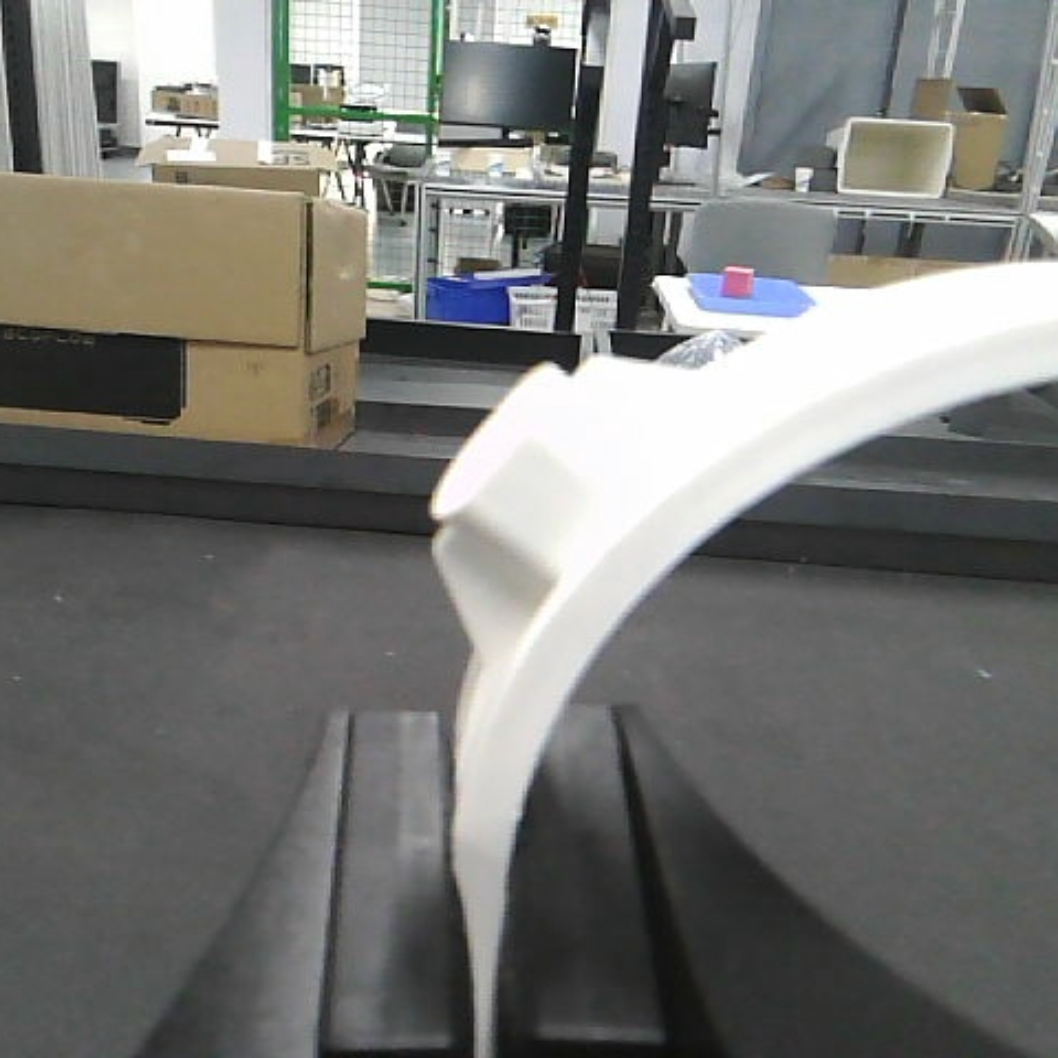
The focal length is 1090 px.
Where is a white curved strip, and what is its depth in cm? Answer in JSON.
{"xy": [616, 463], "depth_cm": 8.4}
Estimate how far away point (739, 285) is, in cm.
217.2
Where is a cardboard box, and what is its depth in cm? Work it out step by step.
Position in the image: (223, 292)
Endpoints: (63, 424), (79, 182)
Size in the image = sqrt((79 - 63)^2 + (424 - 182)^2) = 243 px
Actual size: about 21.9 cm
Distance from the camera = focal length * actual size / size in the image = 1090 * 21.9 / 243 = 98.2 cm
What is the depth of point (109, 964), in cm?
51.8
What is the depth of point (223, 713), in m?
0.71
